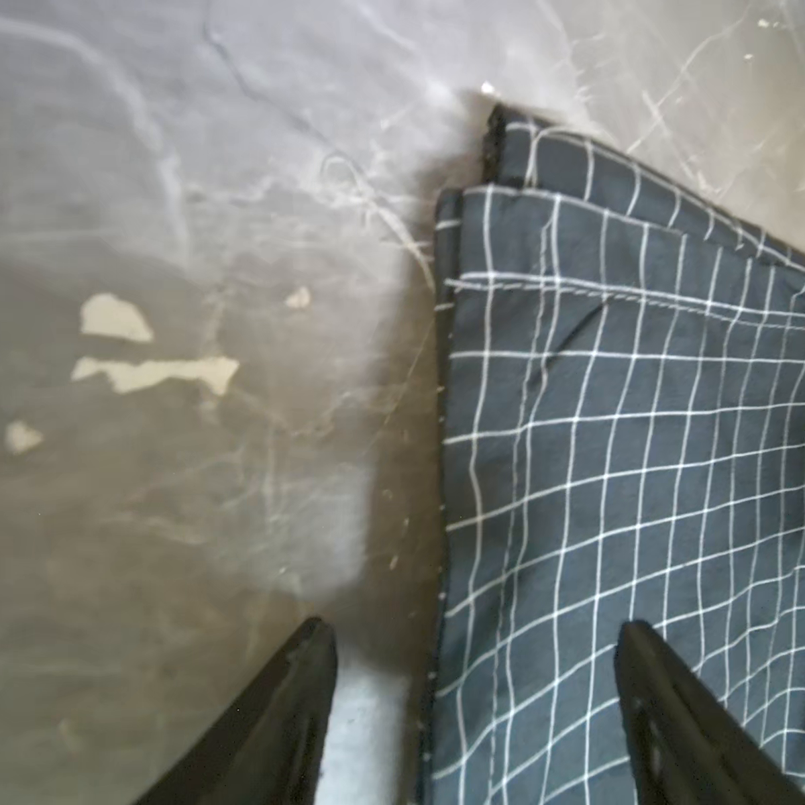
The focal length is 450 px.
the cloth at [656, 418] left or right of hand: right
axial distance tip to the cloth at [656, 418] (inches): 2.3
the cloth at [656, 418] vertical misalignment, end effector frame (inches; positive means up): +0.7
